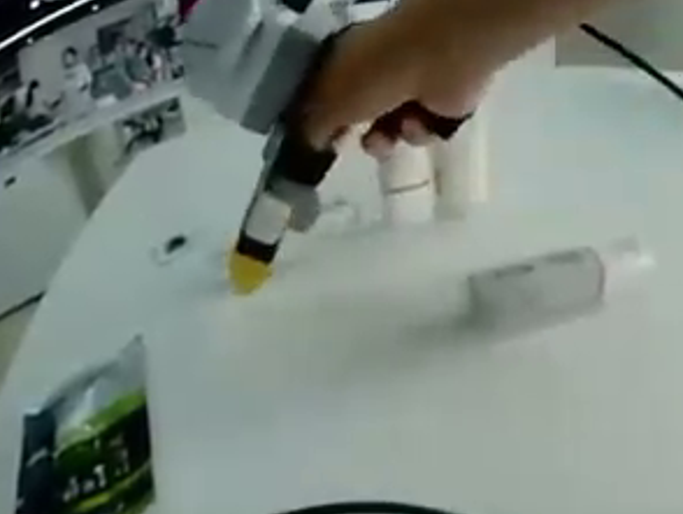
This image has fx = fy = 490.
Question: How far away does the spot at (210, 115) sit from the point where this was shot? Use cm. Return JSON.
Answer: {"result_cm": 229.6}

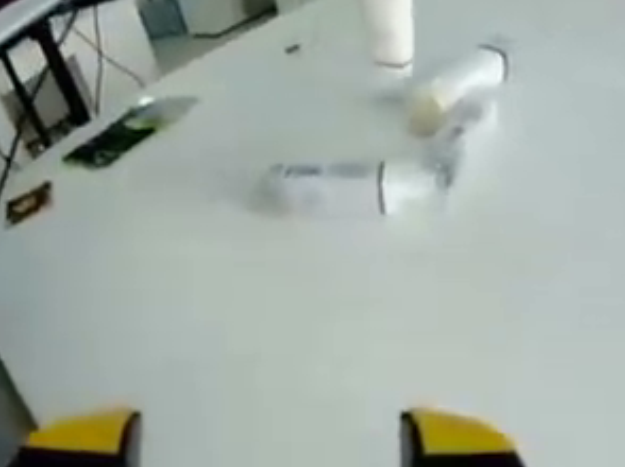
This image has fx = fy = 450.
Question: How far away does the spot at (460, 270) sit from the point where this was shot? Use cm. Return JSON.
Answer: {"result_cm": 24.6}

